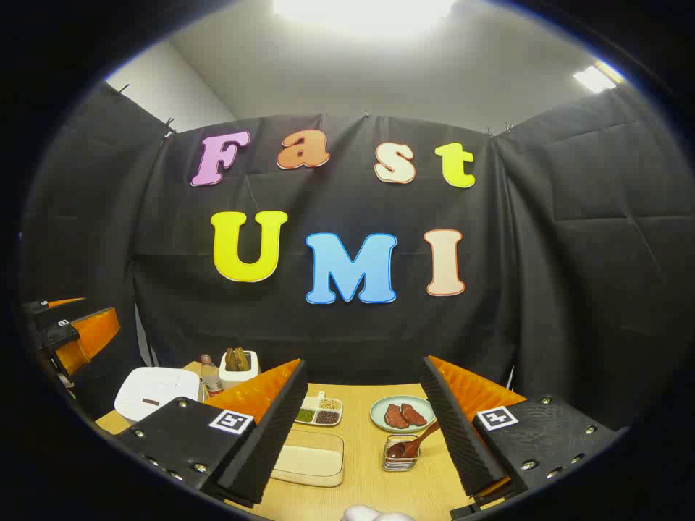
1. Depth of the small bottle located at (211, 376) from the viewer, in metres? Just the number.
0.521
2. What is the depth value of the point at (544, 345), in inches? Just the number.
23.0
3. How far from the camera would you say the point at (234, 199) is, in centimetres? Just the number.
85.4
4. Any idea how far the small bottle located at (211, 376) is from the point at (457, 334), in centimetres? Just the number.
92.1
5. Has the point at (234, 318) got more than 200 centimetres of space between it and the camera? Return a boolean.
false
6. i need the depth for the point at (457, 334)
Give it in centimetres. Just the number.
85.1
